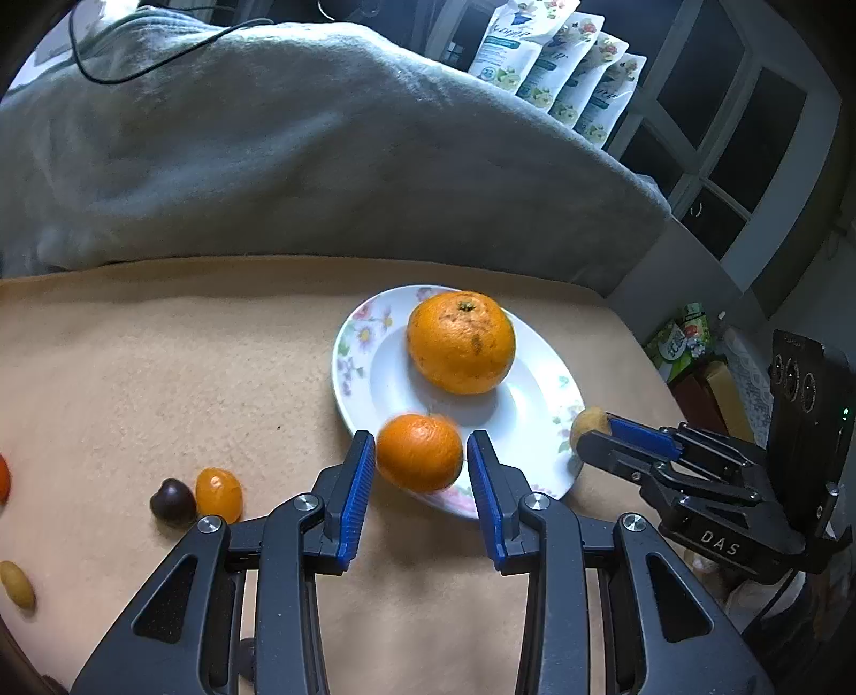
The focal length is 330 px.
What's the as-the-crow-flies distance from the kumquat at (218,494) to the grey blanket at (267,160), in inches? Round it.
8 inches
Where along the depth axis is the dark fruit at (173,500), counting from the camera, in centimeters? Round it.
11 centimeters
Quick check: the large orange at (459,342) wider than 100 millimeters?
Nope
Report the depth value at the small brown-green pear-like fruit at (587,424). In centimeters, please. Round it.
17 centimeters
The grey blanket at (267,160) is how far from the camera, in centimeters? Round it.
17 centimeters
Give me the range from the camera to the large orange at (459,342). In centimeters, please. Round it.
19 centimeters
